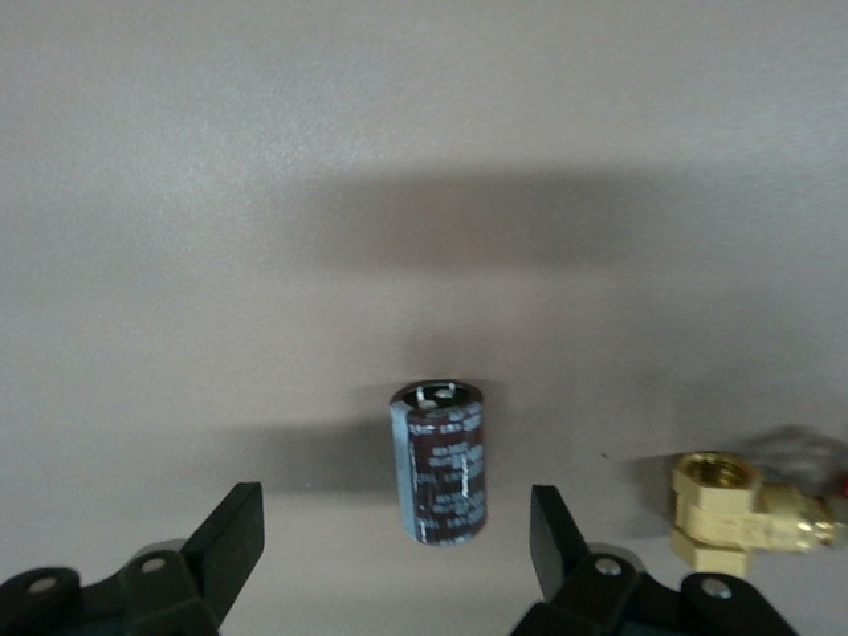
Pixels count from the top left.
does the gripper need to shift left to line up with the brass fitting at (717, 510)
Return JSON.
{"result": false}
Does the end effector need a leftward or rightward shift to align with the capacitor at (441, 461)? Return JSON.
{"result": "right"}
